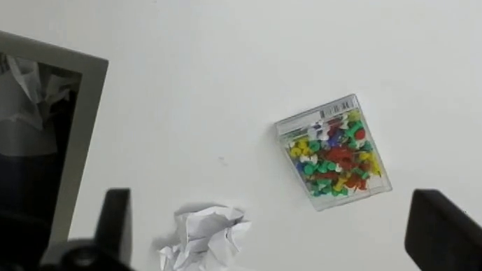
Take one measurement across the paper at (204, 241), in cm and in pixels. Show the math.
Actual size ≈ 6.4 cm
Edge pixels: (176, 229), (235, 256)
Apparent size = √((235 − 176)² + (256 − 229)²) = 65 px
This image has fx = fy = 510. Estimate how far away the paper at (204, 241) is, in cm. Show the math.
Depth = focal length × actual size ÷ apparent size = 510 × 6.4 ÷ 65 = 50.2 cm
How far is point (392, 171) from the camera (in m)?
0.454
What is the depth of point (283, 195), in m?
0.479
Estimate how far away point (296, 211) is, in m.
0.494
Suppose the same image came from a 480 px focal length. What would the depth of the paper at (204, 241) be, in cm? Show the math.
Depth = focal length × actual size ÷ apparent size = 480 × 6.4 ÷ 65 = 47.3 cm
